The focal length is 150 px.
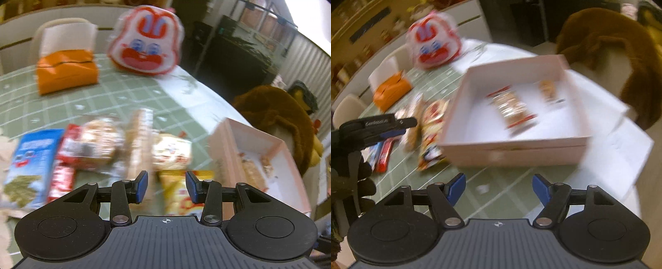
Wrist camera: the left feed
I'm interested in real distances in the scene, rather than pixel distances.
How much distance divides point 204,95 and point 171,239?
0.437 m

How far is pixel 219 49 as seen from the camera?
1.788 meters

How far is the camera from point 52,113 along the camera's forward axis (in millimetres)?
240

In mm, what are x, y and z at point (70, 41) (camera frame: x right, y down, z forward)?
(-214, -214, 247)

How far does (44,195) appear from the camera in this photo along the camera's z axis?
129 mm

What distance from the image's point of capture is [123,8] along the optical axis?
813 millimetres

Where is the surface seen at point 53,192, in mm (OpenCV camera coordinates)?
(-141, 70, 149)

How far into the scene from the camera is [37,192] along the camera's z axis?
123mm

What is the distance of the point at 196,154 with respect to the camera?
11.12 inches

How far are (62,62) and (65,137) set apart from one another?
7.35 inches

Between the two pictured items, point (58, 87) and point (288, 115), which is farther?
point (288, 115)

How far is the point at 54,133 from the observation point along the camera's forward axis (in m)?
0.193

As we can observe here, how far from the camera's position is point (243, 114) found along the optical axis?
67.1 cm

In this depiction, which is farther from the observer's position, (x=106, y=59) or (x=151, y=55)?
(x=106, y=59)

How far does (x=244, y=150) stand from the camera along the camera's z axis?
1.070 ft

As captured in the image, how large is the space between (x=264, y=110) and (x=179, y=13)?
8.085ft

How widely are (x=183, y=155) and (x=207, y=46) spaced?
7.328ft

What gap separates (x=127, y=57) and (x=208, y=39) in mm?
2007

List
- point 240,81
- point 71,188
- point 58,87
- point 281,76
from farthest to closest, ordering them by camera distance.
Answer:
point 281,76
point 240,81
point 58,87
point 71,188

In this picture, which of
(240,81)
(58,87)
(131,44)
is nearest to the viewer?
(58,87)

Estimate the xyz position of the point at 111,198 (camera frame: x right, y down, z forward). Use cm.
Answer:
(-2.9, 3.3, 7.5)

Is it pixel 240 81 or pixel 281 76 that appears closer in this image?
pixel 240 81

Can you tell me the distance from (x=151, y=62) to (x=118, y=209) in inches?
16.22
